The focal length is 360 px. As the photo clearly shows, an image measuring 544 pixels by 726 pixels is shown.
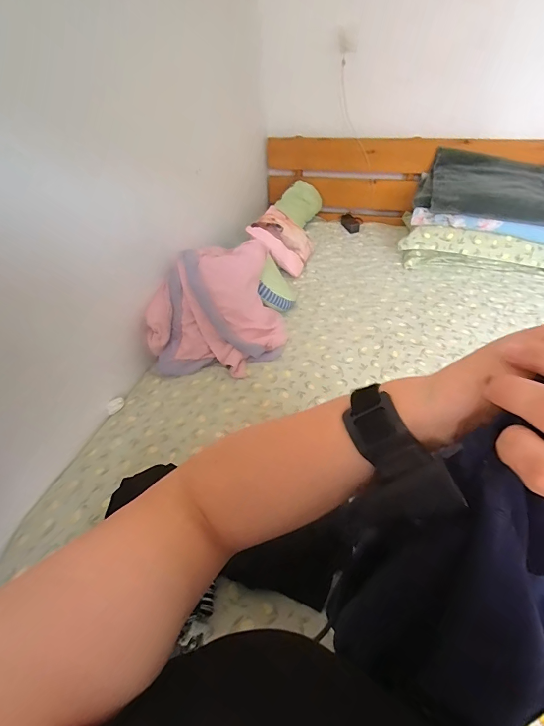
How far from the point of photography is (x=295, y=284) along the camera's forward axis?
153.2 cm

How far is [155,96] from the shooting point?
1.222 m

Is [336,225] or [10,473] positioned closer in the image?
[10,473]

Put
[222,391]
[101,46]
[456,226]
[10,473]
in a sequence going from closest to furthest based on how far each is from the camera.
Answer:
[101,46] < [10,473] < [222,391] < [456,226]

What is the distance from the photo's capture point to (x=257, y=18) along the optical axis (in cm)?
165.2

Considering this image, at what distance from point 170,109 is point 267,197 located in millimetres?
786

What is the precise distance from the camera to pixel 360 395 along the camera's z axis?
0.256 metres

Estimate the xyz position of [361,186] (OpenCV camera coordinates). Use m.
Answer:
(0.465, -0.910, 1.858)

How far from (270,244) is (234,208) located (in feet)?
1.534

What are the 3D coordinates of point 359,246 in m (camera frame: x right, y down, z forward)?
(0.424, -0.562, 1.733)

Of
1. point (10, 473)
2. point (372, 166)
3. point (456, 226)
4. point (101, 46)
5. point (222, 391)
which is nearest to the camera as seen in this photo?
point (101, 46)

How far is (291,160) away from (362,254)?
650 mm

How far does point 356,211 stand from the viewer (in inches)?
76.18

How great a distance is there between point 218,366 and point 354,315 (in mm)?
566

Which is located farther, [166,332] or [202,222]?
[202,222]

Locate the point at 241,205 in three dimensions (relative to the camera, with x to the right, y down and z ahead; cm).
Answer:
(-16.2, -82.5, 188.6)

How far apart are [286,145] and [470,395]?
1936 millimetres

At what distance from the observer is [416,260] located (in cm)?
162.2

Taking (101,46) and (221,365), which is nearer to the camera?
(101,46)

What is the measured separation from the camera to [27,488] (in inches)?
34.85

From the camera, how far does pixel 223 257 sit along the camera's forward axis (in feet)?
3.977

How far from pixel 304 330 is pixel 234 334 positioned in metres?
0.270

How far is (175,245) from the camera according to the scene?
1.560 metres
